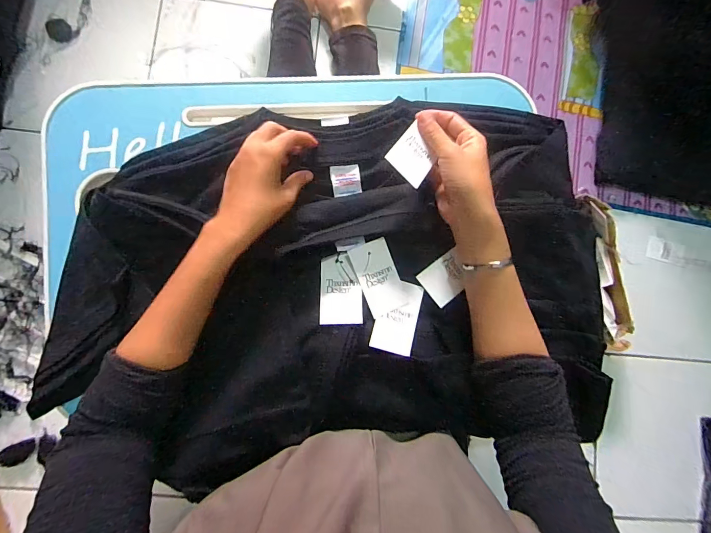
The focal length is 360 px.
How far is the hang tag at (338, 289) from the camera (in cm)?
38.6
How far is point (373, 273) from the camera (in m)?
0.393
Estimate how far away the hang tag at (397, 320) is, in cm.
39.8
